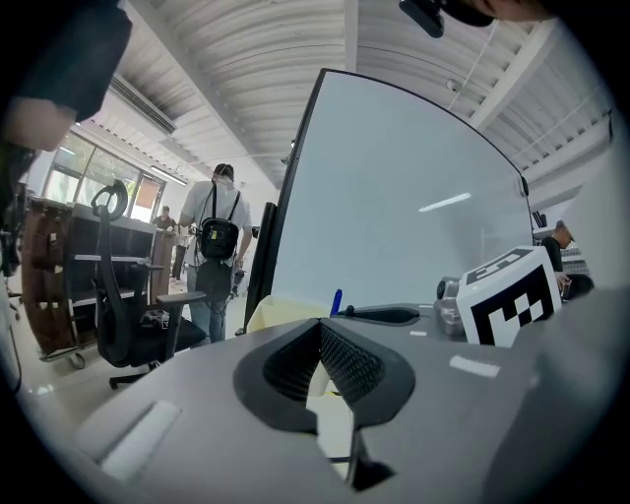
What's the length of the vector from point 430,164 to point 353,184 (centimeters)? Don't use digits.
twenty-four centimetres
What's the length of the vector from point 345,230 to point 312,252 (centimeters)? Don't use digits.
seven centimetres
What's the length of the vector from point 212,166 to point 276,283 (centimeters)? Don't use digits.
four hundred thirty-five centimetres
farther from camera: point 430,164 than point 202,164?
no
